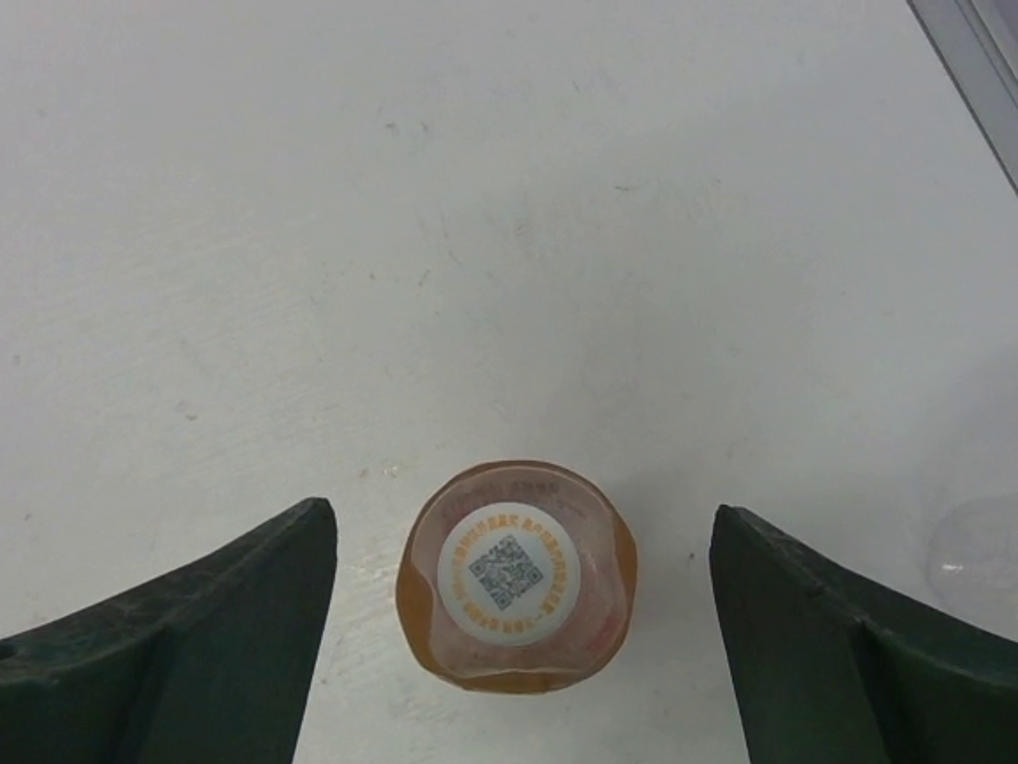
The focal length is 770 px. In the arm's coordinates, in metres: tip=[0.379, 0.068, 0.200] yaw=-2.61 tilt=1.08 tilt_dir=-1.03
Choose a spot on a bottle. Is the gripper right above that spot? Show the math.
Bottle: pixel (517, 560)
Going straight down, the gripper lands at: (522, 520)
Error right in the picture ≈ -0.001 m
Error up in the picture ≈ -0.008 m
Picture right, in the arm's axes = (cos(yaw), sin(yaw)) = (cos(-2.61), sin(-2.61)) = (-0.862, -0.507)
Picture up, in the arm's axes = (-sin(yaw), cos(yaw)) = (0.507, -0.862)
Move = error right × picture right + error up × picture up = -0.001 × (-0.862, -0.507) + (-0.008) × (0.507, -0.862) = (-0.003, 0.007) m
Target = tip + move = (0.379, 0.068) + (-0.003, 0.007) = (0.376, 0.075) m
Distance to move = √((-0.003)² + 0.007²) = 0.008 m
Lined up (within 0.02 m)? 0.008 < 0.02, so yes
